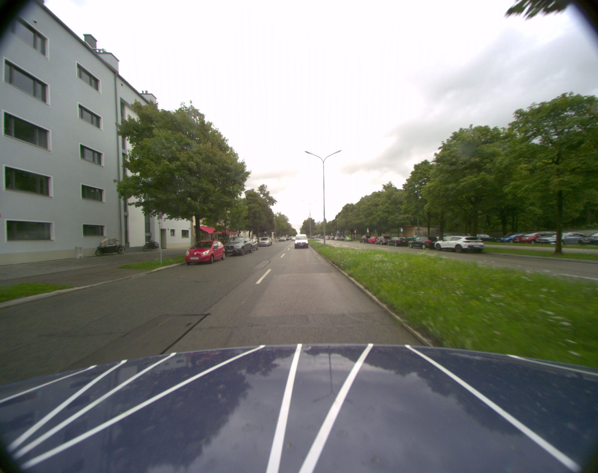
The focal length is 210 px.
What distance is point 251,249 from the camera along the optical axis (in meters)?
21.7

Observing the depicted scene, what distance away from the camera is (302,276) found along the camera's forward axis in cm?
885

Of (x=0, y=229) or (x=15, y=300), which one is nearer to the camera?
(x=15, y=300)

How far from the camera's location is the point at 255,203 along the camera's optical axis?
36294 millimetres

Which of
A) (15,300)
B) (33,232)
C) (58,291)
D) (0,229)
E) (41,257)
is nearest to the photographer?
(15,300)

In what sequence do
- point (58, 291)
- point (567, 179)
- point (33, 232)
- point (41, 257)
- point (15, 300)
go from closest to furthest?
point (15, 300) → point (58, 291) → point (567, 179) → point (41, 257) → point (33, 232)

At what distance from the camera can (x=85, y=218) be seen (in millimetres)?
15357

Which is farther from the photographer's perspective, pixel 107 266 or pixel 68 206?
pixel 68 206

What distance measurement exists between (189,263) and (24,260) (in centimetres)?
892

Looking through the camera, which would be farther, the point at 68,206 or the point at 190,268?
the point at 68,206

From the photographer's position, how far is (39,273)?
9765mm

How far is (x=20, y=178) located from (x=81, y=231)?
4.31 m

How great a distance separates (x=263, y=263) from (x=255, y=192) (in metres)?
32.6

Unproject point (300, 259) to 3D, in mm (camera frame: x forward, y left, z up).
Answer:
(15259, -40, -1517)

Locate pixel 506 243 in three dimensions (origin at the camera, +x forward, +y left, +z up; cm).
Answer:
(2688, -2646, -55)

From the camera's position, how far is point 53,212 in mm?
13249

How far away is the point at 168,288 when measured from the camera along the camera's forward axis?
24.7ft

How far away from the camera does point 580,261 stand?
40.7ft

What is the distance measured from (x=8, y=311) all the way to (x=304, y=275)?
829 cm

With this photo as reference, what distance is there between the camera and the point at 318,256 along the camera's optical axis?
1734cm

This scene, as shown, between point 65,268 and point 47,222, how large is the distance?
4527mm

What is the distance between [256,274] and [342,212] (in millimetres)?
66623

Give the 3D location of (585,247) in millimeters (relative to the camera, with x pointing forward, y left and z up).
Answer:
(19141, -26013, -768)
